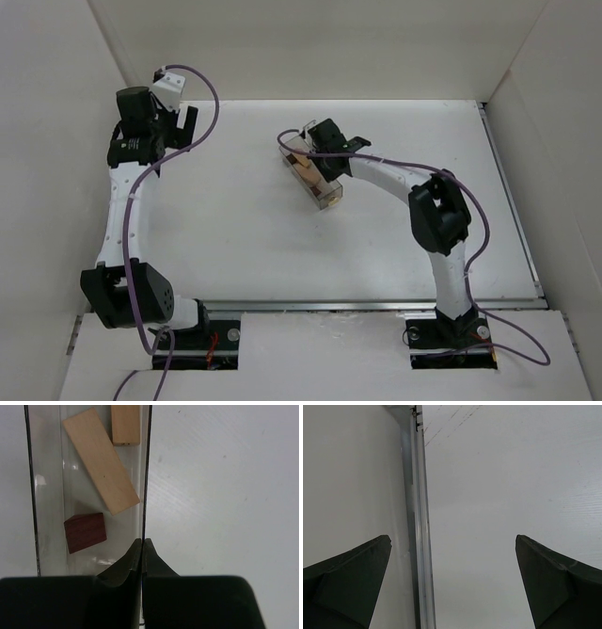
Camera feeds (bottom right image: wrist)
So how far is the metal rail located at (x=415, y=492) from pixel (x=318, y=628)?
A) 9.8 cm B) 46.4 cm C) 27.6 cm D) 16.4 cm
B
When you look at this picture and think about how far things are from the camera, which would you say is nearer, the metal rail located at (x=415, y=492) or pixel (x=348, y=481)?
A) the metal rail located at (x=415, y=492) B) pixel (x=348, y=481)
B
Figure out whether pixel (x=372, y=409) or pixel (x=356, y=450) is nearer the camera.
A) pixel (x=356, y=450) B) pixel (x=372, y=409)
A
